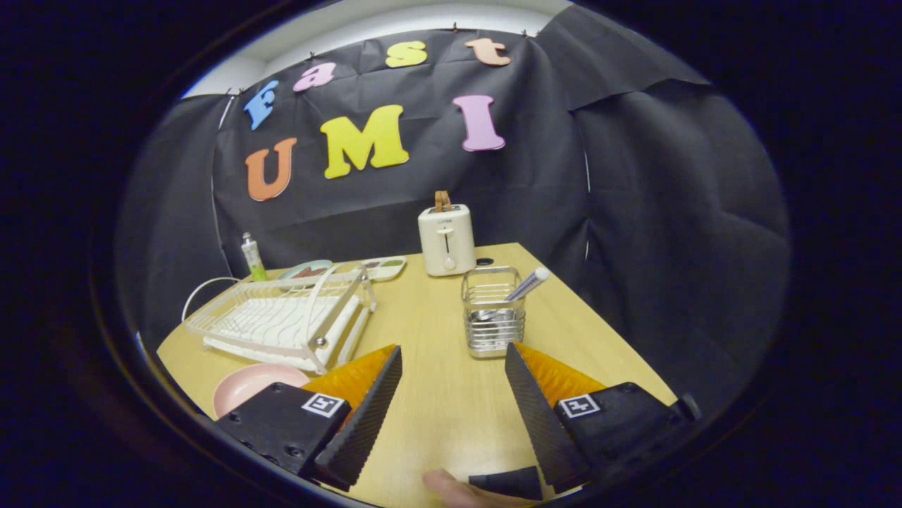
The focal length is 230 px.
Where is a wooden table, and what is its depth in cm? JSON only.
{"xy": [437, 395], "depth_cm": 20.4}
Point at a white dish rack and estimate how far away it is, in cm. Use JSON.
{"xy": [282, 320], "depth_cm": 34.6}
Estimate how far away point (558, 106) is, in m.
0.679
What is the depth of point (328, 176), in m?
0.742
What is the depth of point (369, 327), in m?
0.351
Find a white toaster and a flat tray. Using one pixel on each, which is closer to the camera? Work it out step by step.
White toaster: at (446, 240), depth ≈ 49.9 cm
Flat tray: at (383, 266), depth ≈ 63.9 cm
Compare the depths: 49.9 < 63.9
Answer: white toaster
